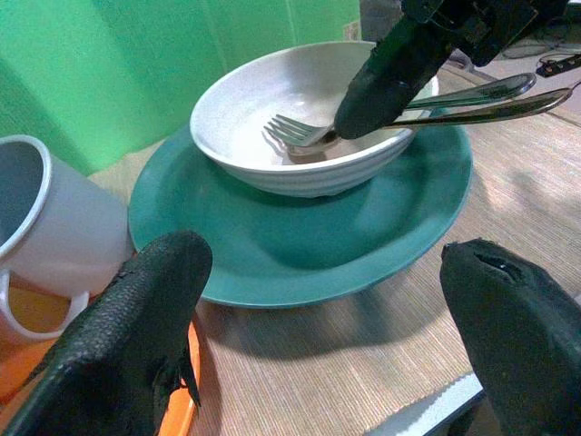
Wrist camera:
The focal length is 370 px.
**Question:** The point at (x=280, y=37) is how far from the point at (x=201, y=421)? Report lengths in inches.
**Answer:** 13.5 in.

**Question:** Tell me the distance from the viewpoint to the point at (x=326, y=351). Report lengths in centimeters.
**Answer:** 19.1 cm.

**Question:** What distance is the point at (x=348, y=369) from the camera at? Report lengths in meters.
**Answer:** 0.184 m.

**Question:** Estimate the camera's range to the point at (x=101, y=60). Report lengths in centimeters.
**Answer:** 31.0 cm.

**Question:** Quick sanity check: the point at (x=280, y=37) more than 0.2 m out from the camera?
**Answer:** Yes.

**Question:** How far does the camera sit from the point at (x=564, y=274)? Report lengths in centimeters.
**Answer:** 19.2 cm.

